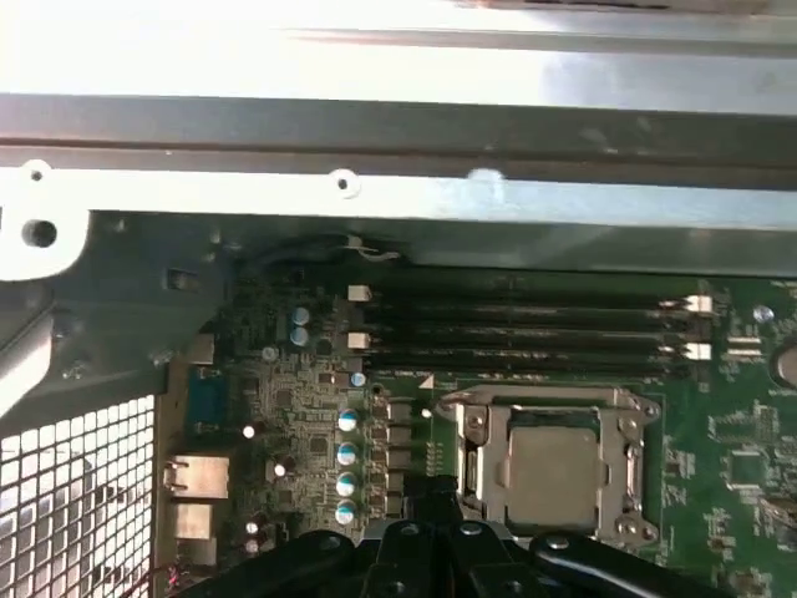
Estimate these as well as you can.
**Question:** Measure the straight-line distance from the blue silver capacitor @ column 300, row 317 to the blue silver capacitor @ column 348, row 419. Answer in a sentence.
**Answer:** From the blue silver capacitor @ column 300, row 317 to the blue silver capacitor @ column 348, row 419 it is 0.050 m.

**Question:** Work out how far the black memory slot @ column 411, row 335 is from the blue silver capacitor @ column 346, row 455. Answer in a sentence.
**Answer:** A string stretched from the black memory slot @ column 411, row 335 to the blue silver capacitor @ column 346, row 455 would measure 0.060 m.

